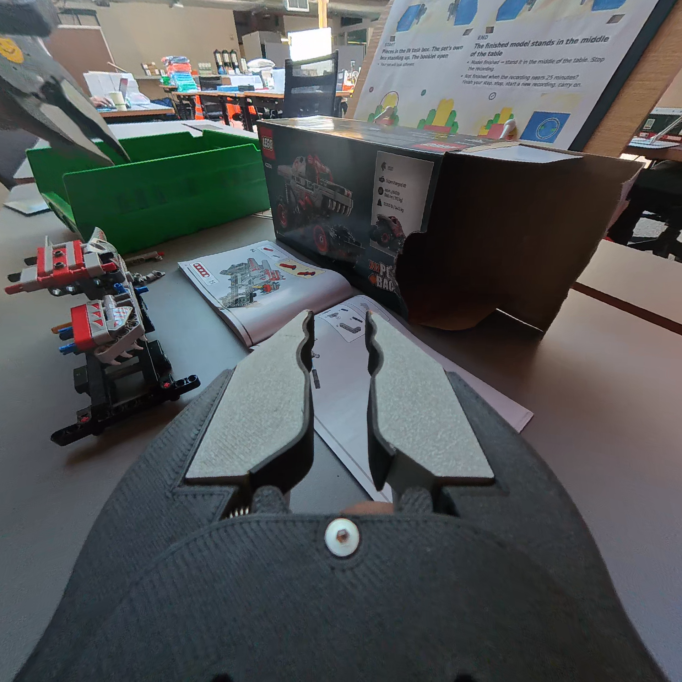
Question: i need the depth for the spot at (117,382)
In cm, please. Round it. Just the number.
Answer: 23

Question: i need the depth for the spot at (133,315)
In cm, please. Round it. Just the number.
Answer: 19

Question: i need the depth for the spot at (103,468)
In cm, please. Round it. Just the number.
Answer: 18

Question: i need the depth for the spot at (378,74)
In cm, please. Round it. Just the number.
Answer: 38

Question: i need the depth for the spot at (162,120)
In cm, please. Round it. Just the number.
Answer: 254

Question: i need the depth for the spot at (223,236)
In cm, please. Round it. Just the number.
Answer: 44

